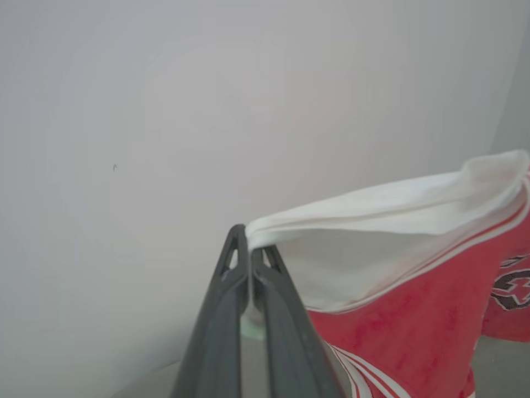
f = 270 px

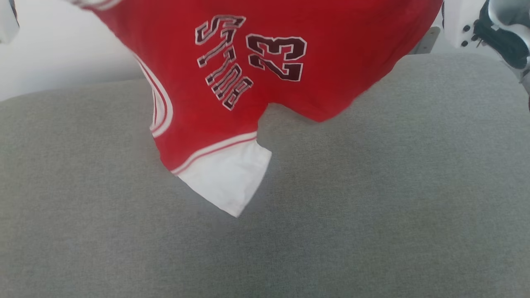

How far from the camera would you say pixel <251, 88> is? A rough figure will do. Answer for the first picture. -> 356 mm.
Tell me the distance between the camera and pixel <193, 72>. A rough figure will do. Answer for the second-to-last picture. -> 326 mm.
